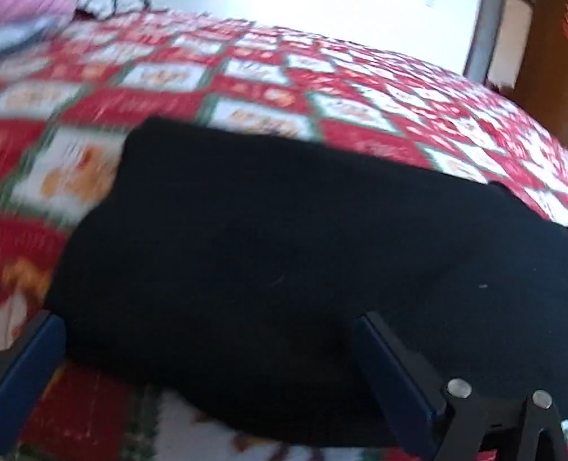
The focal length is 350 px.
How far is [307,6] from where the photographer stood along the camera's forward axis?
6.287 feet

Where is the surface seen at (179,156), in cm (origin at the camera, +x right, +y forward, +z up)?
(-4.4, 13.9, 3.1)

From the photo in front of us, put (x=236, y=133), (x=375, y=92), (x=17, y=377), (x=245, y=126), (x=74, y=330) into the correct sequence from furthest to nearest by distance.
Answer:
(x=375, y=92) → (x=245, y=126) → (x=236, y=133) → (x=74, y=330) → (x=17, y=377)

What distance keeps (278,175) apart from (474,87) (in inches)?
51.64

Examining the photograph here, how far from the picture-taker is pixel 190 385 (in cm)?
9.6

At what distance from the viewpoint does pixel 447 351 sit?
0.126m

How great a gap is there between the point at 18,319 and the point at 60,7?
2.039 ft

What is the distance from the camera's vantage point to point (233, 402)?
97 mm

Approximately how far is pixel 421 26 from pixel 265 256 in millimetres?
2591

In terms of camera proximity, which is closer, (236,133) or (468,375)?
(468,375)

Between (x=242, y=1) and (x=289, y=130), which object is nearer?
(x=289, y=130)

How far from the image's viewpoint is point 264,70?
41.6 centimetres

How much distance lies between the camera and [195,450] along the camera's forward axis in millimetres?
92

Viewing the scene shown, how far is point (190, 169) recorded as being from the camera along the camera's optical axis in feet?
0.451

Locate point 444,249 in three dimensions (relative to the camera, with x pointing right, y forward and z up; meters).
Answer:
(0.081, 0.161, -0.010)

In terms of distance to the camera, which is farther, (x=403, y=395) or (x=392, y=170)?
(x=392, y=170)

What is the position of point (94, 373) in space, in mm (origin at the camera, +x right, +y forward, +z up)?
(-61, 97, -50)

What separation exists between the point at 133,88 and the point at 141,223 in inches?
7.80

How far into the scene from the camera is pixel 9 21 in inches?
12.68

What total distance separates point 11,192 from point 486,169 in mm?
425

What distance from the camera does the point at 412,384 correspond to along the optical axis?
7.7 centimetres

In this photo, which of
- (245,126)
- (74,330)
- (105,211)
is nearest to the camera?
(74,330)

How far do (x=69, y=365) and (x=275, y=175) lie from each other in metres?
0.112
